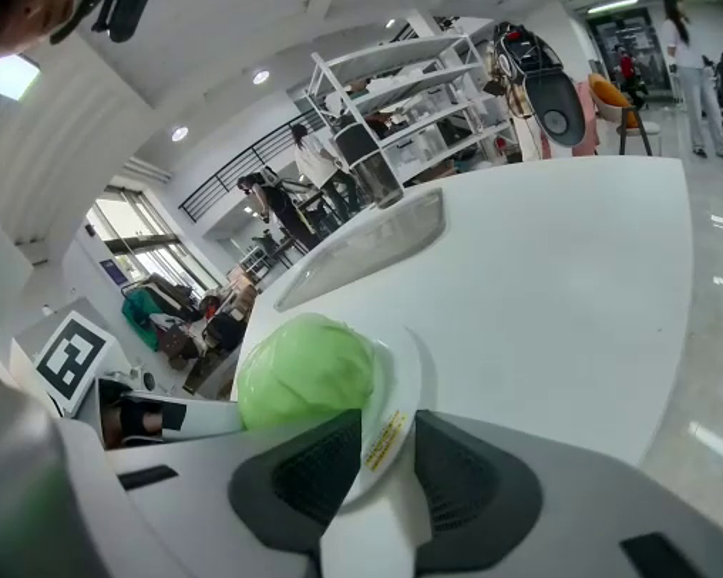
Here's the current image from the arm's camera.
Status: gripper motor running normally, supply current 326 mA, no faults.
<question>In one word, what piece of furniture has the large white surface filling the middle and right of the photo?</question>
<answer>Table</answer>
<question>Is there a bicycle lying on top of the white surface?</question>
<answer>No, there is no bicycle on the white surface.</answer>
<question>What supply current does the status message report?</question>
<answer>The reported supply current is 326 mA.</answer>
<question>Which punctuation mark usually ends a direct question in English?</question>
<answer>A question mark</answer>
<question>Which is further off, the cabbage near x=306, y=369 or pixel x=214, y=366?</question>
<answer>Pixel x=214, y=366</answer>
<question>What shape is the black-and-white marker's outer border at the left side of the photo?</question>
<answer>The marker's outer border is square.</answer>
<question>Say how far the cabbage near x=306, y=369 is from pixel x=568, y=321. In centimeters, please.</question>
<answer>15.1 cm</answer>
